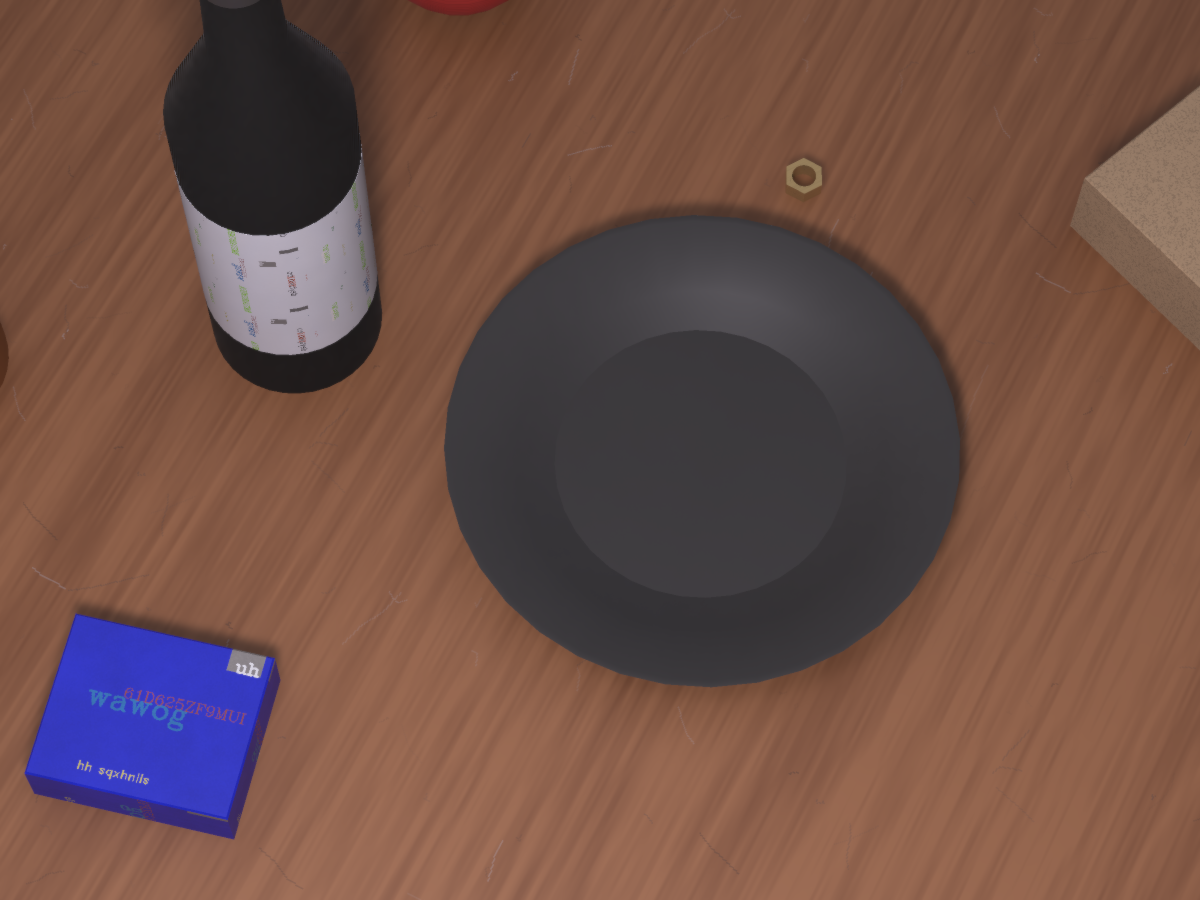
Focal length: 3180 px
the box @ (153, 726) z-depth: 4.3 feet
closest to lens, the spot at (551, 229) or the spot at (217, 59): the spot at (217, 59)
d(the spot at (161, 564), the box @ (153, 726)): 0.3 feet
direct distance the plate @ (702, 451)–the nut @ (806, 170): 0.5 feet
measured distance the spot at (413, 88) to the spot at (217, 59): 0.9 feet
